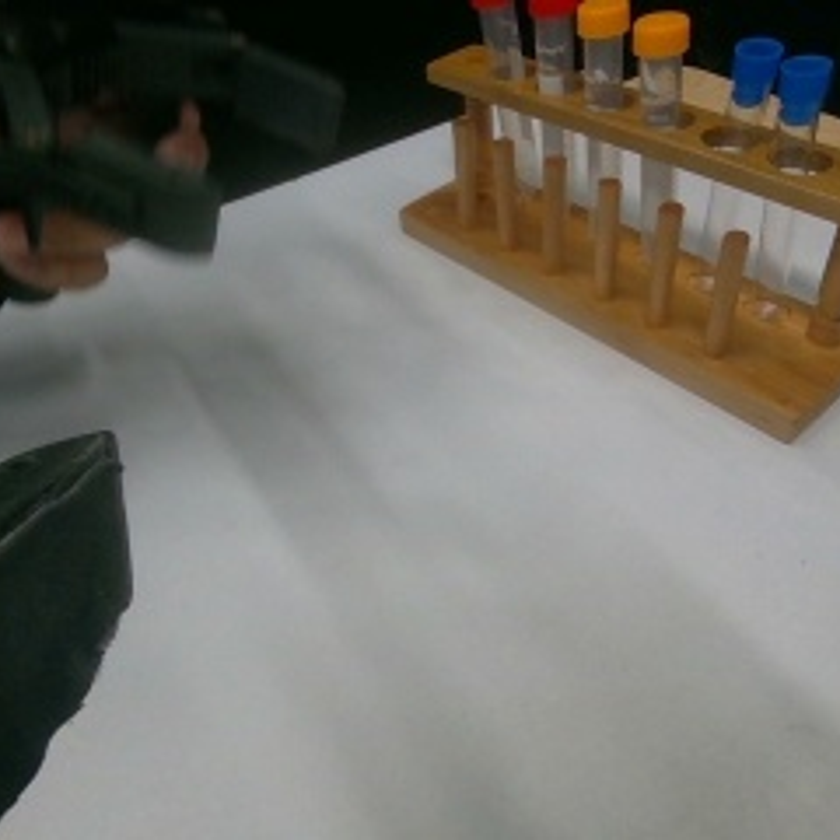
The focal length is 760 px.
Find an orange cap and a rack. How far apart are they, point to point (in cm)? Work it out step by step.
Orange cap: at (659, 36), depth: about 29.0 cm
Rack: at (771, 369), depth: about 30.8 cm
Difference in the image plane: about 13.6 cm
Depth difference = 30.8 - 29.0 = 1.8 cm
Straight-line distance = sqrt(difference in the image plane^2 + depth difference^2) = sqrt(13.6^2 + 1.8^2) = 13.7 cm
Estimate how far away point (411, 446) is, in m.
0.319
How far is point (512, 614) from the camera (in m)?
0.259
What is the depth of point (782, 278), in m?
0.315
